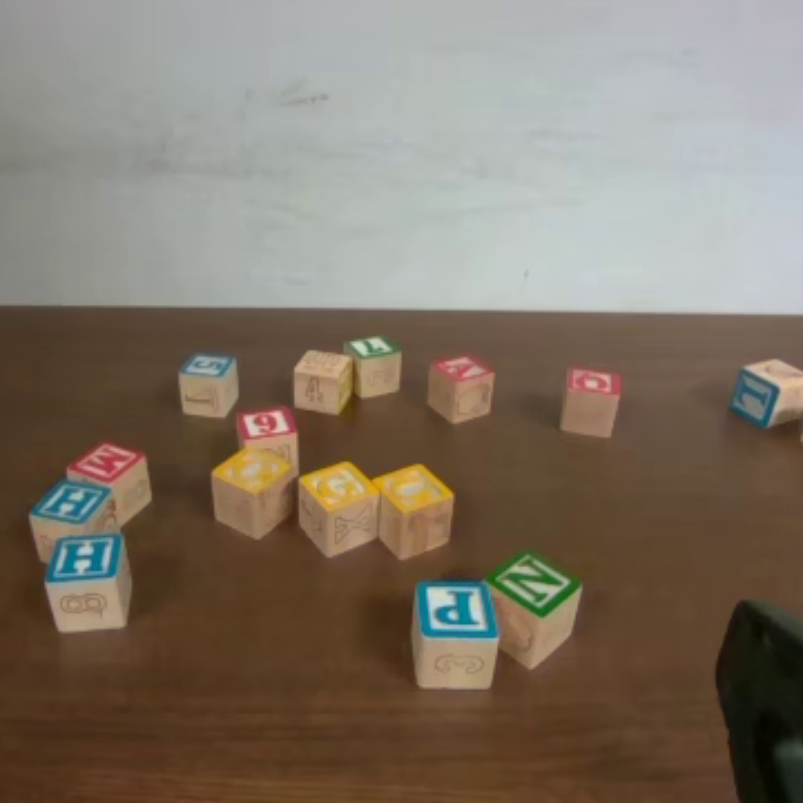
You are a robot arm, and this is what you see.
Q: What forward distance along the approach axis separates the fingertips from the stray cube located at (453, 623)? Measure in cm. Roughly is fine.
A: 14 cm.
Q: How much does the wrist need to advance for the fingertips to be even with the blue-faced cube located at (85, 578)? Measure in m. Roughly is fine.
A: 0.17 m.
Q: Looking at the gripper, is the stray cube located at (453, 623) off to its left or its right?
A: Right.
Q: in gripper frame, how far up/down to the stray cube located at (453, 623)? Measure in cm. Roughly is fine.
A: Down: 13 cm.
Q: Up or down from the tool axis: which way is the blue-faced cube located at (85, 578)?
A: Down.
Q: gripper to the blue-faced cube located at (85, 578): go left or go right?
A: Left.
